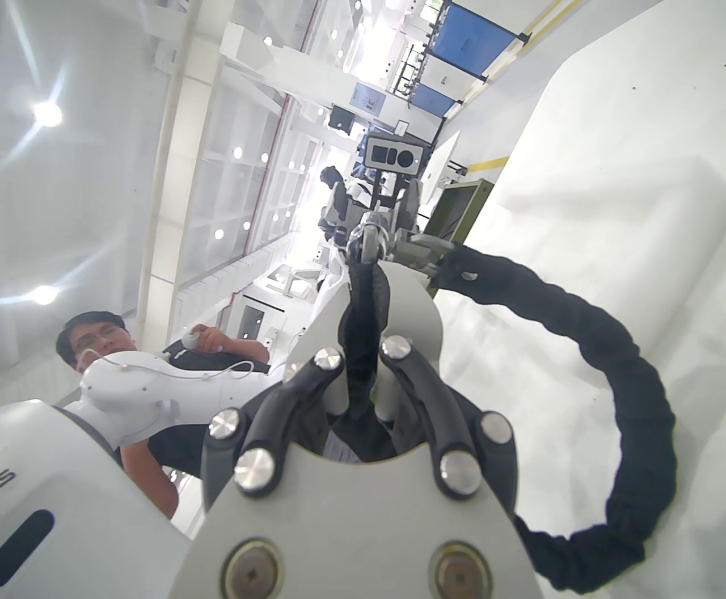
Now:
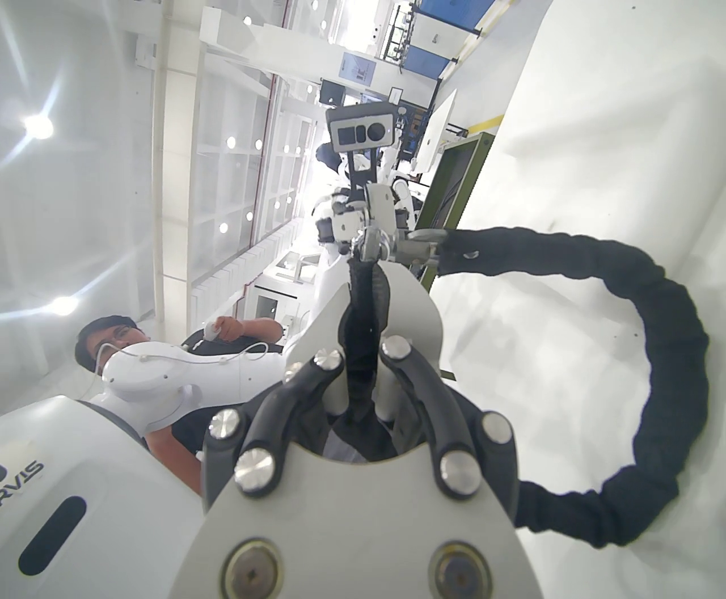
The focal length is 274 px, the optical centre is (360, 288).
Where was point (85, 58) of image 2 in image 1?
[104, 54]
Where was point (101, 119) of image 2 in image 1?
[111, 115]
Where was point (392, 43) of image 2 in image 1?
[403, 79]
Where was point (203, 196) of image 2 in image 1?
[203, 201]
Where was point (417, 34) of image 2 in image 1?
[427, 73]
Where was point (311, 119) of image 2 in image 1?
[319, 140]
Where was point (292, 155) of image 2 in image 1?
[296, 172]
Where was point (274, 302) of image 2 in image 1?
[261, 313]
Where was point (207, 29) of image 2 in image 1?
[228, 43]
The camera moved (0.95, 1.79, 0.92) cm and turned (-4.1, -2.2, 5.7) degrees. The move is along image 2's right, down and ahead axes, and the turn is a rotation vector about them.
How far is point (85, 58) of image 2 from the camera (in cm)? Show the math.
Same point in image 1: (104, 54)
Lens distortion: too large to triangulate
Depth by eye ≈ 225.1 cm
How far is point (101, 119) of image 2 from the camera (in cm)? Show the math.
Same point in image 1: (111, 115)
Lens distortion: too large to triangulate
Depth by eye ≈ 263.0 cm
